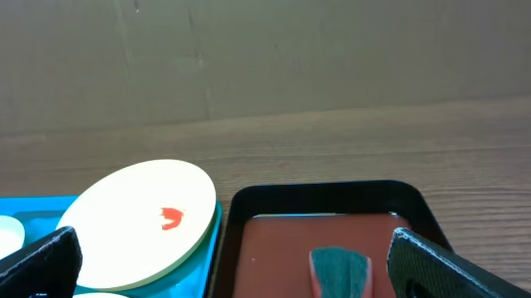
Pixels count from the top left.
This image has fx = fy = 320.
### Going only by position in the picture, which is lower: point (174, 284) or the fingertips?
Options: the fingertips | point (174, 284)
point (174, 284)

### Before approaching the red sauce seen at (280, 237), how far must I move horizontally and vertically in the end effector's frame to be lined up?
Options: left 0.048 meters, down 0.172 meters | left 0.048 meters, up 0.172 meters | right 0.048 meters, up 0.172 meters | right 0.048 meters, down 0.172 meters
right 0.048 meters, down 0.172 meters

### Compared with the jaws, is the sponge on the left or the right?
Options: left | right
right

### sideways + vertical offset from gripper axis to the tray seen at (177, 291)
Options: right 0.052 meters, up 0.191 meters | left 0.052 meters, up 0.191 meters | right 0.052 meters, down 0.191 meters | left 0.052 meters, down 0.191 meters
left 0.052 meters, down 0.191 meters

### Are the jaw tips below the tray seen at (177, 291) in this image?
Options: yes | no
no

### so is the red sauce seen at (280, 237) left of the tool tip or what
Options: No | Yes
No

